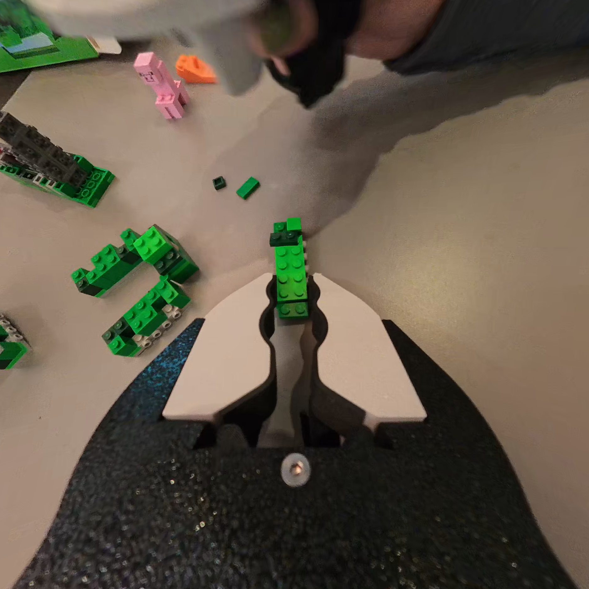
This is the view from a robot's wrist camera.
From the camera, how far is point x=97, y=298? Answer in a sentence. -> Measured from the camera, point x=97, y=298 is 17.3 centimetres away.
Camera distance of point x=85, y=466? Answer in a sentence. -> The scene depth at point x=85, y=466 is 5.3 centimetres.
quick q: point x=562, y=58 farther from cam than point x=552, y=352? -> yes
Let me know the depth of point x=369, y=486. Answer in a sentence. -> In this image, the depth of point x=369, y=486 is roughly 4.7 centimetres.
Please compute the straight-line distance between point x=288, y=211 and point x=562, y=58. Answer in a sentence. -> The segment joining point x=288, y=211 and point x=562, y=58 has a length of 19.9 centimetres.
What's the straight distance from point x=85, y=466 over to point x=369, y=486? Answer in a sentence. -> The 3D distance between point x=85, y=466 and point x=369, y=486 comes to 5.9 centimetres.
